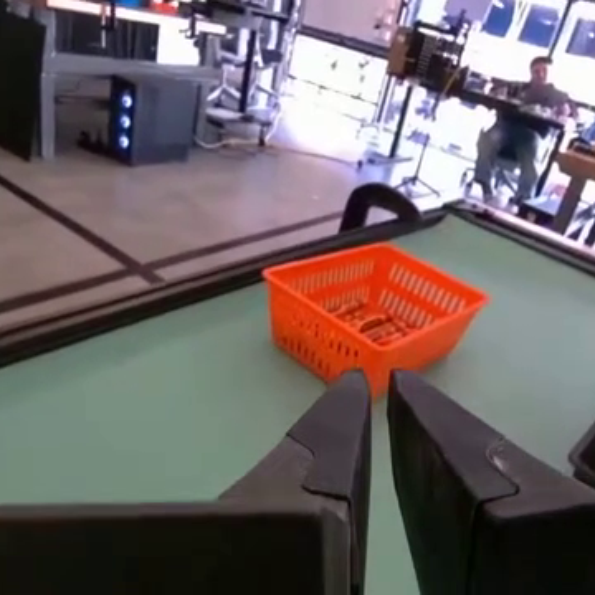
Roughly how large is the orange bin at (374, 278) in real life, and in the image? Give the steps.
True span ~ 14.6 cm
Opposite edges: (274, 267), (441, 356)
Apparent span = sqrt((441 - 274)**2 + (356 - 267)**2) = 189 px
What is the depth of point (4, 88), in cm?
267.5
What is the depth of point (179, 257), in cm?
214.6
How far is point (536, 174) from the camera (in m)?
3.35
